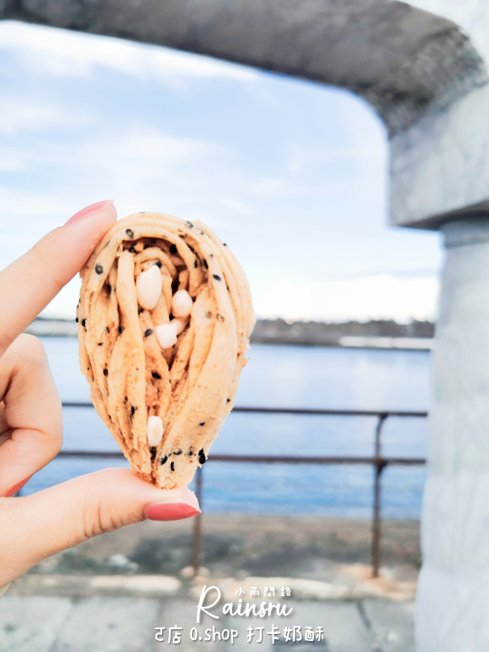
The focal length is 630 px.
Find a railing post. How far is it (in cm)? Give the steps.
Position in the image: (378, 499)
Endpoints: (374, 575), (381, 414)
Size in pixels = sqrt((381 - 374)^2 + (575 - 414)^2) = 161 px
Real size: about 97.8 cm
Distance from the camera = focal length * real size / size in pixels = 630 * 97.8 / 161 = 382.7 cm
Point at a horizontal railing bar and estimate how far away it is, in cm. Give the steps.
Position in the image: (296, 412)
Endpoints: (62, 404), (426, 415)
Size in pixels = sqrt((426 - 62)^2 + (415 - 404)^2) = 364 px
Real size: about 221.0 cm
Distance from the camera = focal length * real size / size in pixels = 630 * 221.0 / 364 = 382.5 cm
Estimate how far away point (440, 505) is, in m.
2.779
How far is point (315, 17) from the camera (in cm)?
244.7
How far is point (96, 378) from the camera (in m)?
1.688
